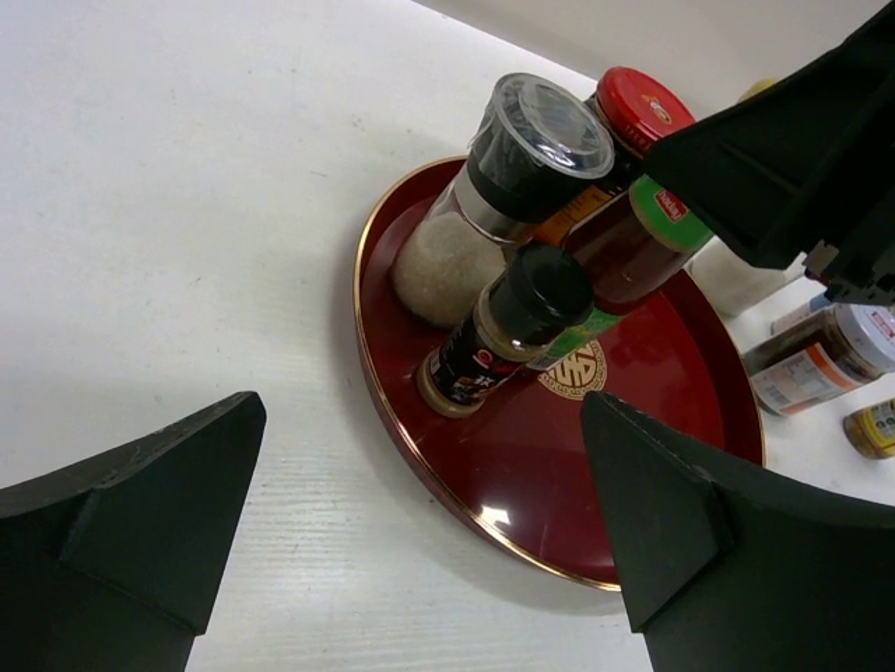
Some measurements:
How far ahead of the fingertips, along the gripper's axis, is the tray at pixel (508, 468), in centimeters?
5.4 cm
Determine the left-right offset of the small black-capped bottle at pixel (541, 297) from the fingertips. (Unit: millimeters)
Right by 46 mm
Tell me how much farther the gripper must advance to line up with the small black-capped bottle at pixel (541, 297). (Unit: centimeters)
6.8 cm
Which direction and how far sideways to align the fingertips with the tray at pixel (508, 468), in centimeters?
Right by 4.3 cm
